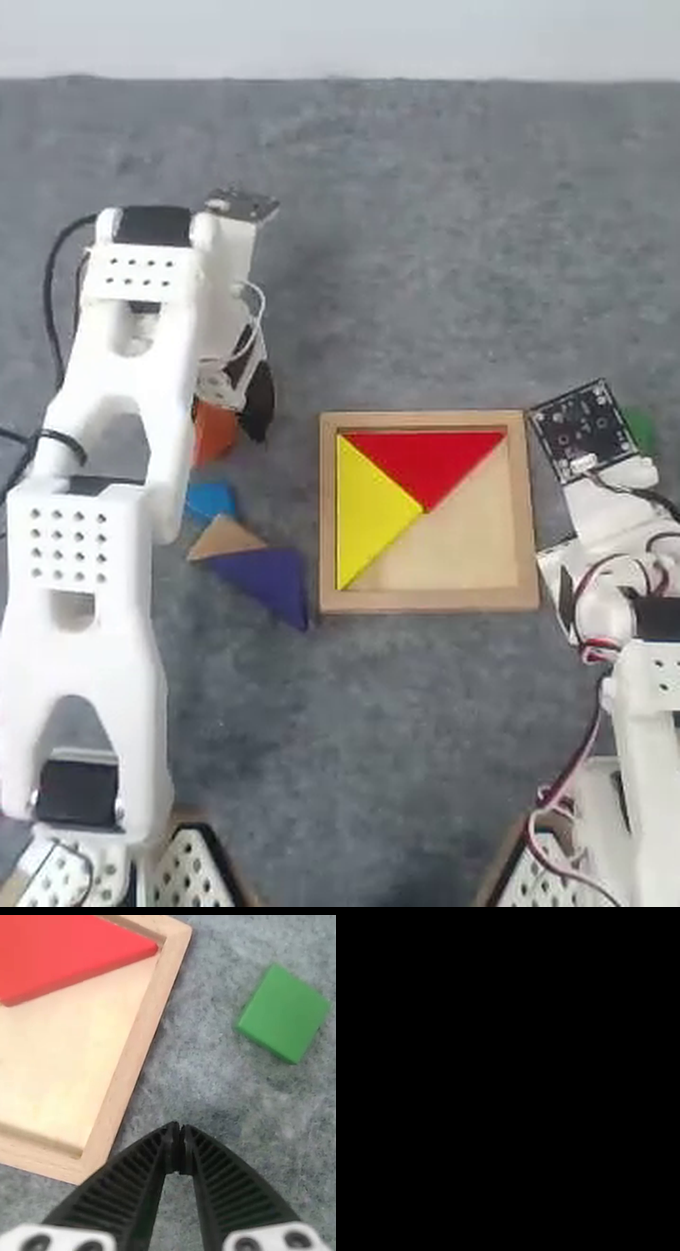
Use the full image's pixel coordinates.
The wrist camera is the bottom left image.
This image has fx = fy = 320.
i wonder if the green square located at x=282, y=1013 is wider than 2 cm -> yes
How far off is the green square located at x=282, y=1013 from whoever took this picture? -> 15.3 cm
